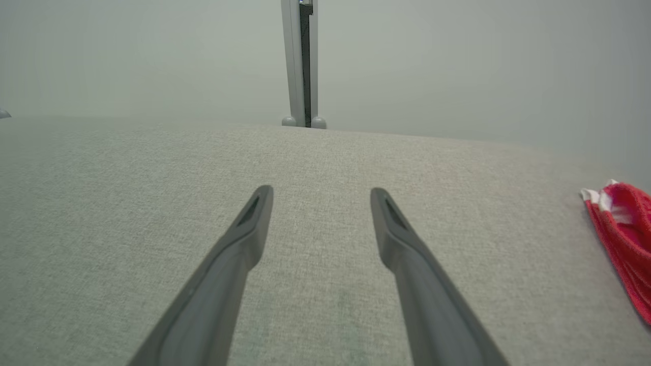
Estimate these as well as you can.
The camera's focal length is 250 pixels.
Is point (275, 103) further back in the scene than point (467, 284)?
[a] No [b] Yes

[b]

Determine whether point (44, 138) is positioned at a distance of less than 200 millimeters from the camera.
[a] Yes [b] No

[b]

What's the z-distance of point (105, 41) from the camera?
[a] 576 millimeters [b] 396 millimeters

[a]

From where this photo was taken, how far away is point (239, 54)?
[a] 138 millimeters [b] 561 millimeters [c] 351 millimeters [d] 220 millimeters

[b]

How far is point (350, 102) from where the picture was taken?
[a] 311 millimeters [b] 602 millimeters

[b]

What's the distance to point (360, 40) from the camera position?
[a] 238 millimeters [b] 520 millimeters

[b]

